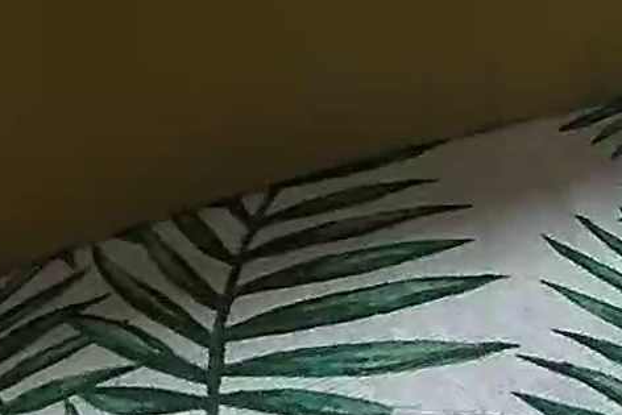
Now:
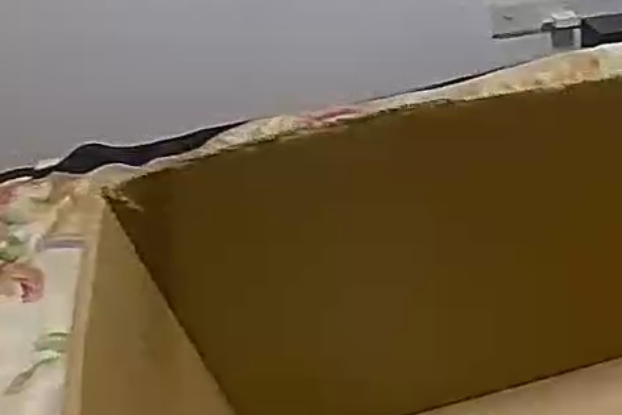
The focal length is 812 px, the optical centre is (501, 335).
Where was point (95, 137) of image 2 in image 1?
out of view
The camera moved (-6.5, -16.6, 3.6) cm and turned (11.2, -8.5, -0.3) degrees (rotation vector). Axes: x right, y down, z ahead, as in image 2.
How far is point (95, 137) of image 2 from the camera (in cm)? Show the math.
Same point in image 1: out of view, so can't triangulate
Depth ~ 171.8 cm
